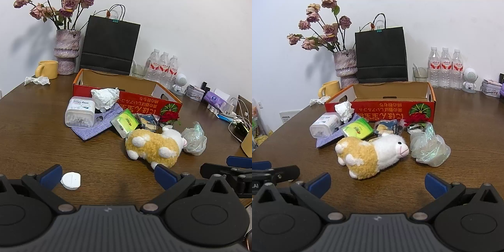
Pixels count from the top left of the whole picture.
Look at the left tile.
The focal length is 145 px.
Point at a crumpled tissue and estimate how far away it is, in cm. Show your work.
Position in the image: (105, 98)
Edge pixels: (94, 101), (118, 99)
Apparent size = sqrt((118 - 94)^2 + (101 - 99)^2) = 24 px
Actual size ≈ 6.1 cm
Distance = focal length * actual size / apparent size = 145 * 6.1 / 24 = 36.9 cm
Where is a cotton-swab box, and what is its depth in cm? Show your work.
Position in the image: (80, 112)
Edge pixels: (66, 110), (94, 113)
Apparent size = sqrt((94 - 66)^2 + (113 - 110)^2) = 28 px
Actual size ≈ 6.2 cm
Distance = focal length * actual size / apparent size = 145 * 6.2 / 28 = 32.1 cm
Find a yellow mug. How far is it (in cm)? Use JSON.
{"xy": [47, 69], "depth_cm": 56.8}
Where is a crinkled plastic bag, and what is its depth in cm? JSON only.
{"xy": [194, 138], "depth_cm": 29.3}
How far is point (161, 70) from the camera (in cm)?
75.0
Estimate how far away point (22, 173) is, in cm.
19.8
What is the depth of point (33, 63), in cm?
73.1
